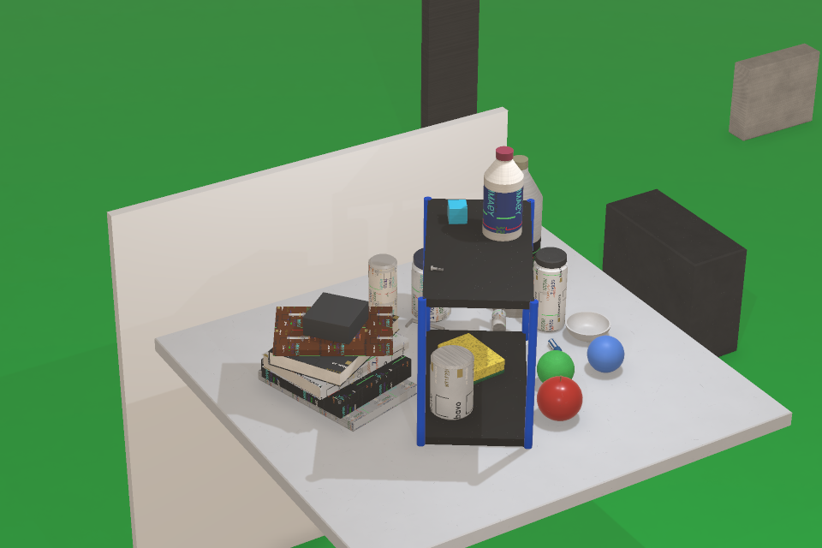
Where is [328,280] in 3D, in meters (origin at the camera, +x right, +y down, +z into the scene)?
(-0.165, 0.013, 4.136)

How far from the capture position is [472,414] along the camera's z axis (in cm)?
355.9

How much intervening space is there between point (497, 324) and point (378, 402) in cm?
33.0

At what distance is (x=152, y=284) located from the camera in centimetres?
391.4

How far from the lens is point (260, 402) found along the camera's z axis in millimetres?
3614

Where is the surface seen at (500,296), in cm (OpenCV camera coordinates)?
(14.6, 3.7, 337.0)

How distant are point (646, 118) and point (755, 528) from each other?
1997 mm

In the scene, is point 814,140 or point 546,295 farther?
point 814,140

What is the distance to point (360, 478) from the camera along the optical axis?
11.237ft

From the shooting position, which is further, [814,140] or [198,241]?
[814,140]

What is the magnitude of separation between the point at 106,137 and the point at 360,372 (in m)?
2.682

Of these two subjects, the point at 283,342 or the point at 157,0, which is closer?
the point at 283,342

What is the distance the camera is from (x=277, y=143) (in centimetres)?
604.2

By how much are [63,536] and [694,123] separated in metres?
2.556

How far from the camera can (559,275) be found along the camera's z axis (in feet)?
12.318

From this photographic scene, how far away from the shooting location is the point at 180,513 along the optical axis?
13.793ft

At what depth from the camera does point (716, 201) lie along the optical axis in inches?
226.41
